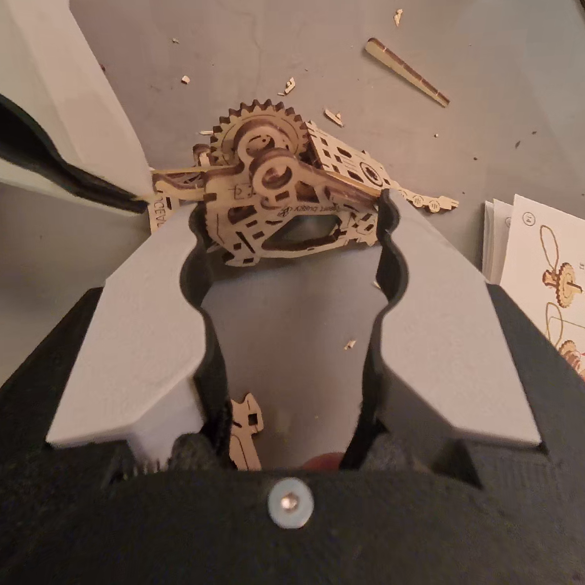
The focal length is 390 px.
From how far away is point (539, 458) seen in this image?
63mm

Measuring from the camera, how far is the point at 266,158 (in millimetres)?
104

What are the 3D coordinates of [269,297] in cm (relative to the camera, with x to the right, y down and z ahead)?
(-0.9, 0.1, 15.9)

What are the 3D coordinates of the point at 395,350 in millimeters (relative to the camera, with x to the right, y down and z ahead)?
(20, 11, 78)

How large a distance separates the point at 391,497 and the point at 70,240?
140 millimetres

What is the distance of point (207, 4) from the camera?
0.553 feet

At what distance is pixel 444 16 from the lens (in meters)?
0.199

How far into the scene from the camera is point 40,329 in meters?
0.140

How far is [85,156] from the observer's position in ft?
0.289

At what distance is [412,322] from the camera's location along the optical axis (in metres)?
0.083

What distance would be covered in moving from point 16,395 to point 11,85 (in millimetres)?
60

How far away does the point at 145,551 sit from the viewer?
5.0 cm

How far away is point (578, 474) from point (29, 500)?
78mm

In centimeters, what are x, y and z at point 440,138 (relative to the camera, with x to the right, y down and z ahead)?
(7.6, -8.0, 18.7)

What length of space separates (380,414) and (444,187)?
14.1cm

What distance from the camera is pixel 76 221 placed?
146 mm

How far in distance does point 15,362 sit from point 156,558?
0.118 metres
